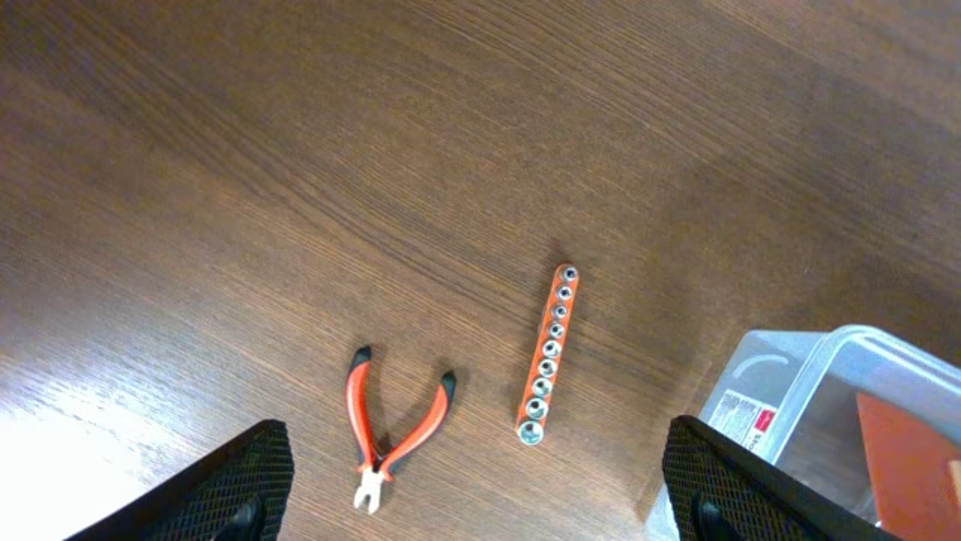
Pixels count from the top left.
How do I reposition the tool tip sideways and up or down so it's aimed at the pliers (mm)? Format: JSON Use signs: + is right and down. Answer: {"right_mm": -69, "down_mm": 188}
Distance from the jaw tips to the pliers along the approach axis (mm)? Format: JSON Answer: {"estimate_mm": 165}
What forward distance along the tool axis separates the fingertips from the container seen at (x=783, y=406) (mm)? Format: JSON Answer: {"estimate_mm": 127}
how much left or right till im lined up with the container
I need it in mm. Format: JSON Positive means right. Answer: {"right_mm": 159}
